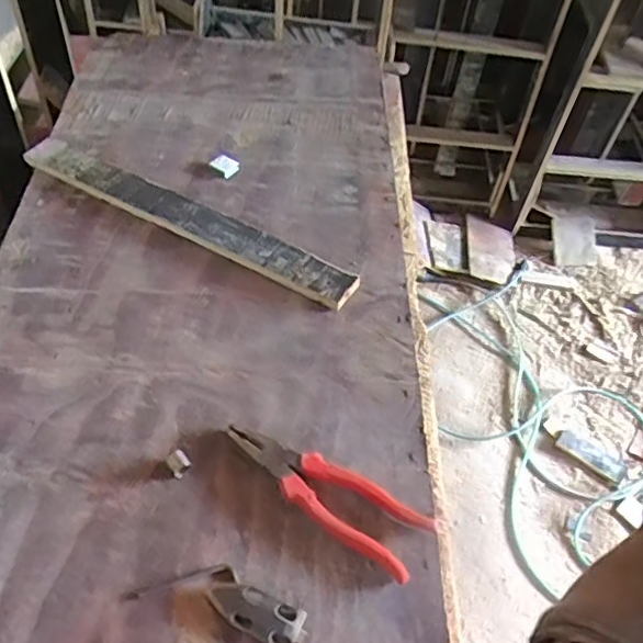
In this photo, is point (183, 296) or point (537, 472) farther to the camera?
point (537, 472)

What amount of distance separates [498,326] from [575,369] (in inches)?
9.47

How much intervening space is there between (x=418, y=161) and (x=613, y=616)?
1.828m

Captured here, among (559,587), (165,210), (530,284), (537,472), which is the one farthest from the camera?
(530,284)

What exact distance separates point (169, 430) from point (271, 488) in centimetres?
10.8

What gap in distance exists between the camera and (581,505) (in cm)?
151.4

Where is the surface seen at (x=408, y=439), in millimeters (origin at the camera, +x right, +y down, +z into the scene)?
(79, 107, 579)

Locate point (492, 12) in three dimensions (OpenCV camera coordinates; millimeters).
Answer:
(386, -698, 1446)

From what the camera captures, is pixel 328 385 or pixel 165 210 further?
pixel 165 210

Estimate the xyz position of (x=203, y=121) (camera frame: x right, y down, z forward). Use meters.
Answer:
(-0.156, -0.265, 0.848)

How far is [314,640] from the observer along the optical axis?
471 mm

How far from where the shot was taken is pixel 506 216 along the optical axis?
2052 mm

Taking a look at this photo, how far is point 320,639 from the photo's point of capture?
1.548 ft

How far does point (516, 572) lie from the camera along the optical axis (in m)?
1.412

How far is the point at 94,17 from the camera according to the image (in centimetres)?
157.5

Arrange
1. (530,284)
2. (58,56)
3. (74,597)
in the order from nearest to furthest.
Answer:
(74,597) < (58,56) < (530,284)

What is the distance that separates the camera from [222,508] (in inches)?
20.87

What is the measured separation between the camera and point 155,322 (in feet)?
2.107

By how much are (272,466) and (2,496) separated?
0.724 ft

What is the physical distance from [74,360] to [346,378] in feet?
0.851

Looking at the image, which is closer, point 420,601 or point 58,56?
point 420,601

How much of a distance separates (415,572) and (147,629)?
0.676 ft

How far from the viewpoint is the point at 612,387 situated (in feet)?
5.751
